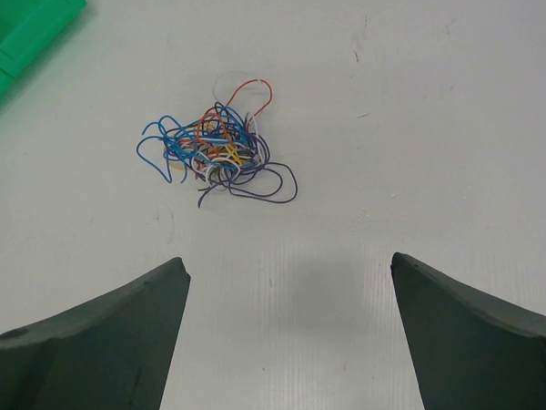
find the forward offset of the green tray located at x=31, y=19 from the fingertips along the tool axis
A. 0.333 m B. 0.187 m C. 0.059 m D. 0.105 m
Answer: A.
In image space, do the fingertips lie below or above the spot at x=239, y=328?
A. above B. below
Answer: A.
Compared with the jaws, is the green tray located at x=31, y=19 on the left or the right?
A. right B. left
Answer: B.
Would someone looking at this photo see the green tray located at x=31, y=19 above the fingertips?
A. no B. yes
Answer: B.
